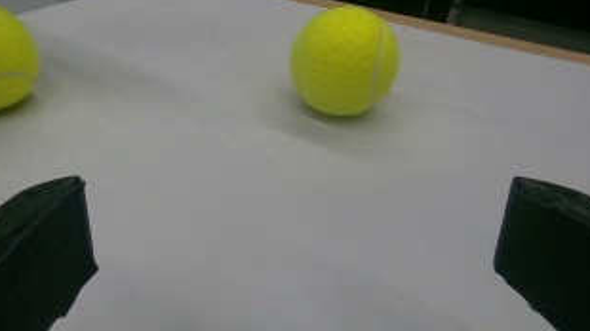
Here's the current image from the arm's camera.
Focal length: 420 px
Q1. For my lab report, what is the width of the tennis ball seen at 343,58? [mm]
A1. 63

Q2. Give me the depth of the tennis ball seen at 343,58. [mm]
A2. 229

